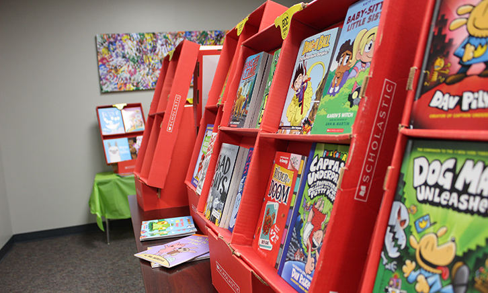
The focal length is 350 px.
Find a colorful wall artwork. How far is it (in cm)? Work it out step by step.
Position in the image: (140, 56)
Opposite edges: (99, 70), (225, 30)
Span in the image = √((225 - 99)² + (70 - 30)²) = 132 px
True span ≈ 89.5 cm
Distance from the camera = focal length · true span / span in the image = 350 · 89.5 / 132 = 237.3 cm
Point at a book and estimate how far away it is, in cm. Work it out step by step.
Position in the image: (277, 205)
Opposite edges: (263, 259), (290, 154)
Span in the image = √((290 - 263)² + (259 - 154)²) = 108 px
True span ≈ 21.7 cm
Distance from the camera = focal length · true span / span in the image = 350 · 21.7 / 108 = 70.3 cm
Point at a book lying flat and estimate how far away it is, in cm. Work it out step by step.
Position in the image: (177, 250)
Opposite edges: (135, 256), (208, 244)
Span in the image = √((208 - 135)² + (256 - 244)²) = 74 px
True span ≈ 19.7 cm
Distance from the camera = focal length · true span / span in the image = 350 · 19.7 / 74 = 93.2 cm
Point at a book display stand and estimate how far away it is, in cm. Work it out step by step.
Position in the image: (167, 134)
Opposite edges: (156, 208), (183, 40)
Span in the image = √((183 - 156)² + (208 - 40)²) = 170 px
True span ≈ 65.9 cm
Distance from the camera = focal length · true span / span in the image = 350 · 65.9 / 170 = 135.7 cm
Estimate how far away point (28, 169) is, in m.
2.227
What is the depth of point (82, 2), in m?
2.233
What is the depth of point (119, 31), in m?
2.318
